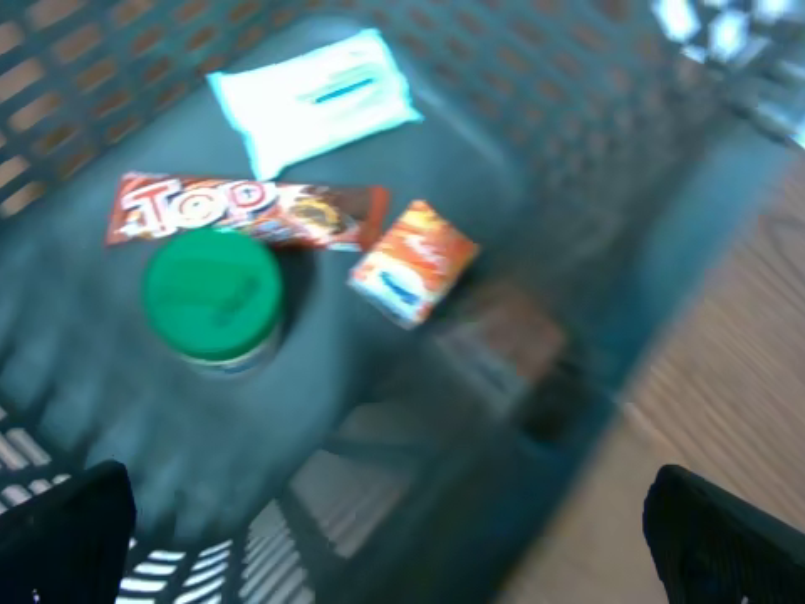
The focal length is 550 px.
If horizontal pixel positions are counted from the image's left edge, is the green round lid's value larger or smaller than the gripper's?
smaller
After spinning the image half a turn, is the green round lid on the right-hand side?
yes
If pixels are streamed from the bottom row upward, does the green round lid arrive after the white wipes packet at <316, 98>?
no
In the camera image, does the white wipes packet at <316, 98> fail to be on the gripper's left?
no
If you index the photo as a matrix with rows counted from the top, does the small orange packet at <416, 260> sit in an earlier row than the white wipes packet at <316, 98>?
no
